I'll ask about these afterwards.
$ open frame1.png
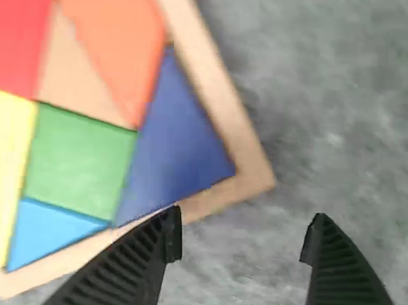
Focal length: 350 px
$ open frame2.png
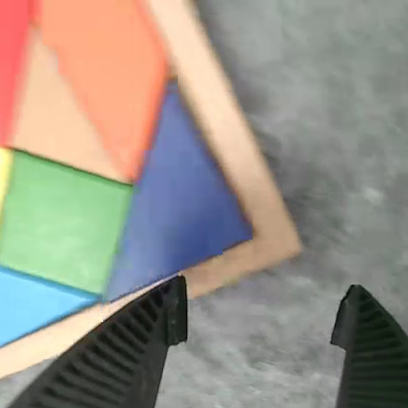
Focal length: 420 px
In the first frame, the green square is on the left.
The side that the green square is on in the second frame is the left.
